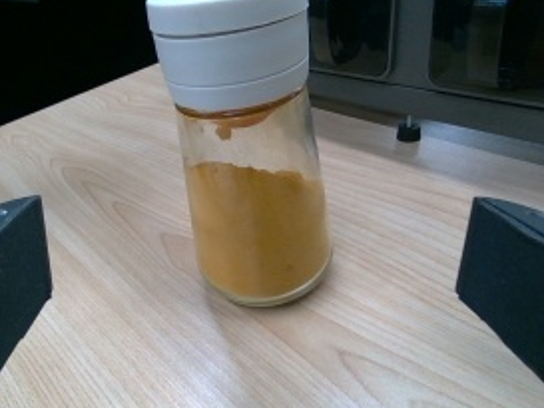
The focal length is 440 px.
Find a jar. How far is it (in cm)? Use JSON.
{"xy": [248, 144], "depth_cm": 15.5}
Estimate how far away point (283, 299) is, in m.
0.187
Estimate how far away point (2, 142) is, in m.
0.449
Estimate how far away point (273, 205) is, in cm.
16.7
